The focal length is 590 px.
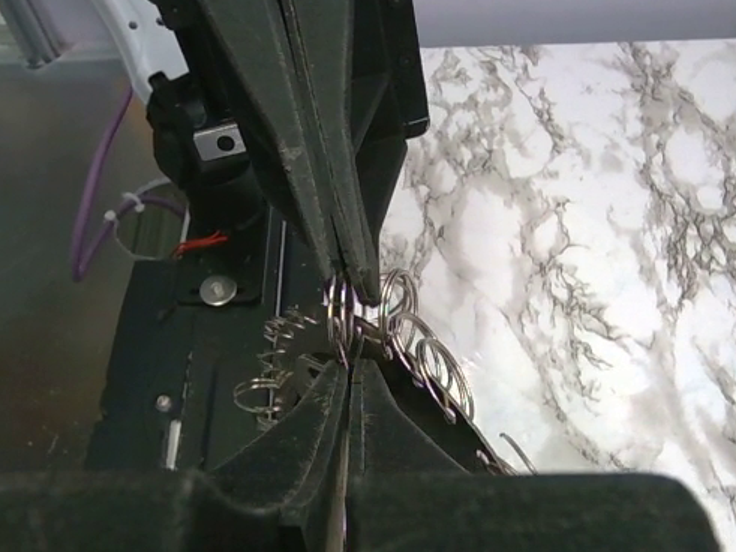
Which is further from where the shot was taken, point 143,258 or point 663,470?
point 143,258

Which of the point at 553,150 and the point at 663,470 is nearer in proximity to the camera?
the point at 663,470

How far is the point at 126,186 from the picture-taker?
56.3 cm

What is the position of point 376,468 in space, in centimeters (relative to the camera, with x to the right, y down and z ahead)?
(0.1, 2.7, 8.1)

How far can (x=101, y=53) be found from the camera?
2.278 ft

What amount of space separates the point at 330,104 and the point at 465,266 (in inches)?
14.54

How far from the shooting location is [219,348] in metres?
0.454

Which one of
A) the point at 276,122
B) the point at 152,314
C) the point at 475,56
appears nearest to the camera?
the point at 276,122

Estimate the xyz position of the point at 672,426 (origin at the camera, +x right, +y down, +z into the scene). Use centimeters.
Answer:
(21.4, 10.6, 40.5)

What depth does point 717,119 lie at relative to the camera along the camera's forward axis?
596 mm

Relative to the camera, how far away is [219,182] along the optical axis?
46.6cm

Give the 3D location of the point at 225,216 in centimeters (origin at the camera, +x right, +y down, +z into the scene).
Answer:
(-12.0, -5.0, 50.2)

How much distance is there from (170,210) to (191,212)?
0.120ft

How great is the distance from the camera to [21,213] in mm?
547

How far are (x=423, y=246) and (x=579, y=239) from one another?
13.6 centimetres

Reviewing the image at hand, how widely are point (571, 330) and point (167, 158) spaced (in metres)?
0.332

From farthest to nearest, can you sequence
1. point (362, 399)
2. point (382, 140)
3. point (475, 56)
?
point (475, 56), point (382, 140), point (362, 399)

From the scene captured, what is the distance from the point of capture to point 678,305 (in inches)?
18.32

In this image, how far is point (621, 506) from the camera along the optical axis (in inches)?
1.27

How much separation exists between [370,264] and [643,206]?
46.9 centimetres

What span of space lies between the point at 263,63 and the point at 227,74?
30 millimetres

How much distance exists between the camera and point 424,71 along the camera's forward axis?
2.166ft

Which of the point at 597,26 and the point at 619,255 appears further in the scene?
the point at 597,26
